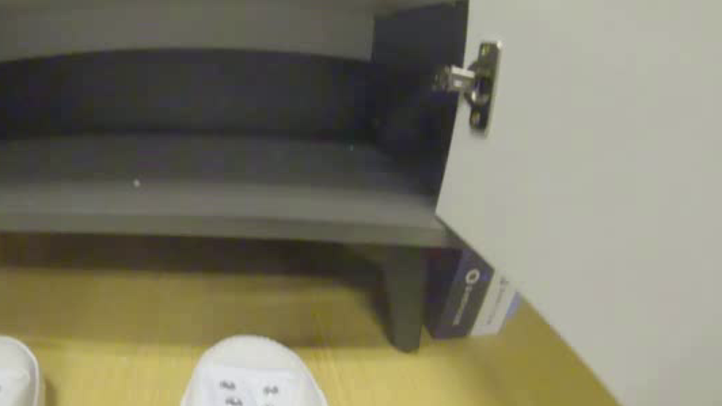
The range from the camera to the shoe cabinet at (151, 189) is 274mm.
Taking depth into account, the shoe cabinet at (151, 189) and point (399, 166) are 241mm apart.
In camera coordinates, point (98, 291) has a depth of 337mm.
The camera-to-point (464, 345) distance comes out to 356mm.
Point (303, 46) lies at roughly 492mm from the camera.
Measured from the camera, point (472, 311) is 362mm away.
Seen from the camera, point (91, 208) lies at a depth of 230mm.
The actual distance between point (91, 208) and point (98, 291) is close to 158mm.
